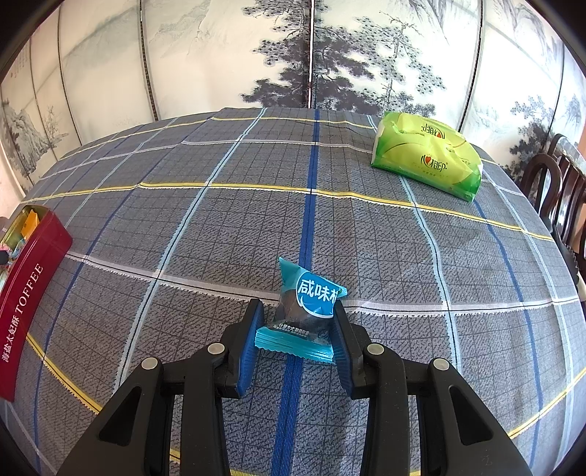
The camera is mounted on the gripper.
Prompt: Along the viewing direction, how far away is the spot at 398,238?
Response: 6 in.

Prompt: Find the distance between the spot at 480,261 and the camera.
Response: 6 in.

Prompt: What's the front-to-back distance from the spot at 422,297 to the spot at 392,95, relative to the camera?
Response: 13 in.

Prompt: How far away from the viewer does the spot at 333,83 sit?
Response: 18 in.

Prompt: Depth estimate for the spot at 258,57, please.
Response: 16 in.

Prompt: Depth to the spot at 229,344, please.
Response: 3 in.

